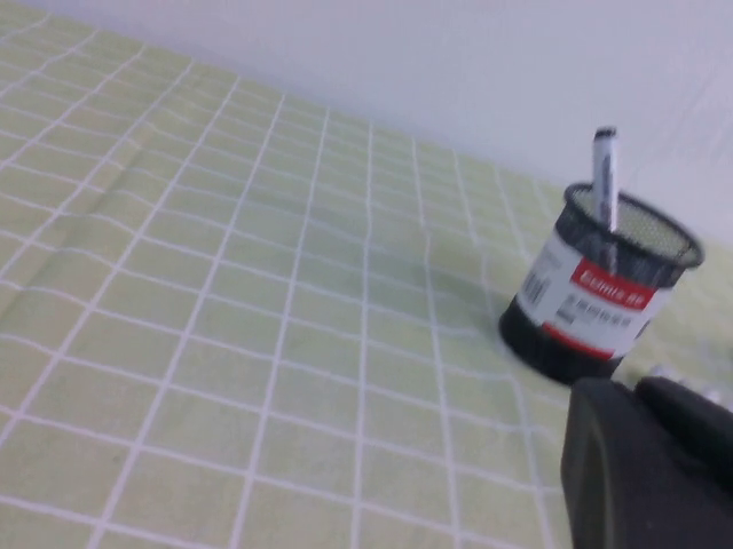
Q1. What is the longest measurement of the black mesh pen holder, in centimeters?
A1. approx. 13.5 cm

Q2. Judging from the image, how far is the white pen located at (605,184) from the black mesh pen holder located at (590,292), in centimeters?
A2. approx. 7.7 cm

